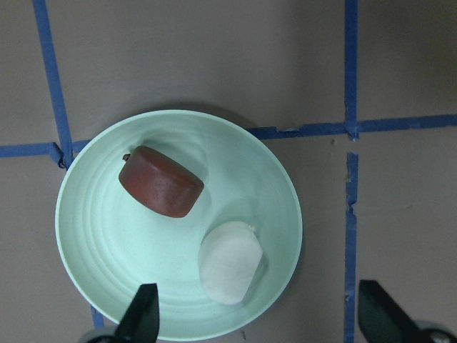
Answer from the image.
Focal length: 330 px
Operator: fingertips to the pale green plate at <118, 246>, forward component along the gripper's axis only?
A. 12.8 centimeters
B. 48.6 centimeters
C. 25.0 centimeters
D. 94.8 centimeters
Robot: A.
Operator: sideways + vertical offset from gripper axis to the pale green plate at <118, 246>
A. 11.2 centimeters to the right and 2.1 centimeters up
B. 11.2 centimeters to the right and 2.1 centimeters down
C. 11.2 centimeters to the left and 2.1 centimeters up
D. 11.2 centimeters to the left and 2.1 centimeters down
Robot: D.
